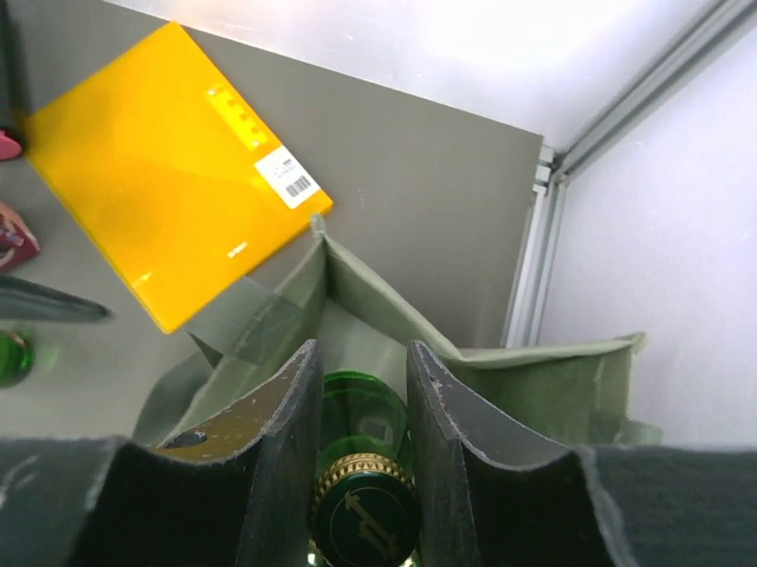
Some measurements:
The yellow folder measures 23.8 centimetres across.
In the real scene, the green-capped bottle at 17,354 and the Perrier bottle at 367,508 are separated by 50.9 centimetres, point to point.
Depth-wise, of the Perrier bottle at 367,508 and the green-capped bottle at 17,354, the nearer is the Perrier bottle.
